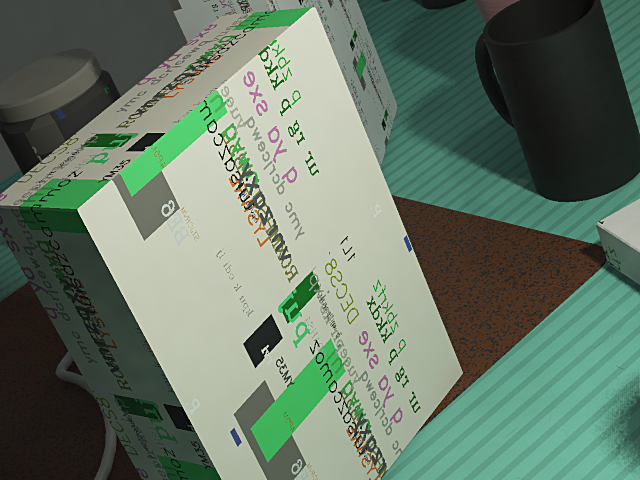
[request] What's the distance from my viewpoint to the surface at (177, 93)? Reply in plain English.
[reply] It's 567 mm away.
[request] What's the distance from my viewpoint to the surface at (615, 289)? Reply in plain English.
[reply] It's 707 mm away.
[request] What's the distance from my viewpoint to the mug at pixel (561, 96)? Reply in plain English.
[reply] It's 758 mm away.
[request] What's the distance from my viewpoint to the surface at (69, 462)? Reply in plain English.
[reply] It's 759 mm away.
[request] What's the distance from my viewpoint to the surface at (6, 108)? Reply in plain English.
[reply] It's 913 mm away.
